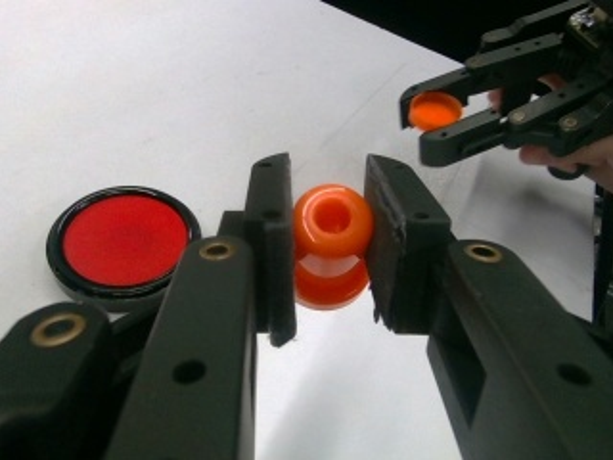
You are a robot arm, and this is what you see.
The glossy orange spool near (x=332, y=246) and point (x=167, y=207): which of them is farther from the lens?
Point (x=167, y=207).
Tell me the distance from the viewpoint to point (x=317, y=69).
37.3cm.
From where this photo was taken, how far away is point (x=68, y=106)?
26.2cm.
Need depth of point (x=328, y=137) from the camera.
30.7cm.
